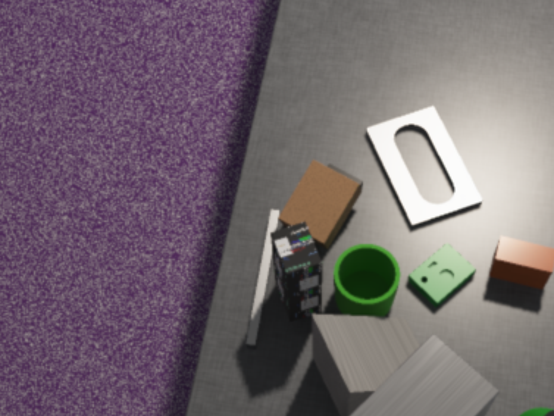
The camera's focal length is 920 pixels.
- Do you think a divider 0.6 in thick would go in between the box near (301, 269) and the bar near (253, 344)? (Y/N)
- N
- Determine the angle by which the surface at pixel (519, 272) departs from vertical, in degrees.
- 1 deg
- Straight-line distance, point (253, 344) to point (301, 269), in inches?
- 5.3 in
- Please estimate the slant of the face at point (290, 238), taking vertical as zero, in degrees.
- 90 deg
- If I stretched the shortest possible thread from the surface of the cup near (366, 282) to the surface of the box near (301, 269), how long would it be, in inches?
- 0.7 in
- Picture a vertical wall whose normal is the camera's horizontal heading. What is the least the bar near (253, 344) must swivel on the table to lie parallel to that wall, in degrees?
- 81 deg
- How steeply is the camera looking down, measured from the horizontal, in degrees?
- 61 deg
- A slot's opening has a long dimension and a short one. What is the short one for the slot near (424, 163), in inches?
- 1.8 in
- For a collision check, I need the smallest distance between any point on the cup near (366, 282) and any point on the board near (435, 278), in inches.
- 0.8 in
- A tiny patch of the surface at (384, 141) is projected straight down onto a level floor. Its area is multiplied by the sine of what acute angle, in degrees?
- 89 deg
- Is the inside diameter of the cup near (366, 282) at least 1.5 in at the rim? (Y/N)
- Y
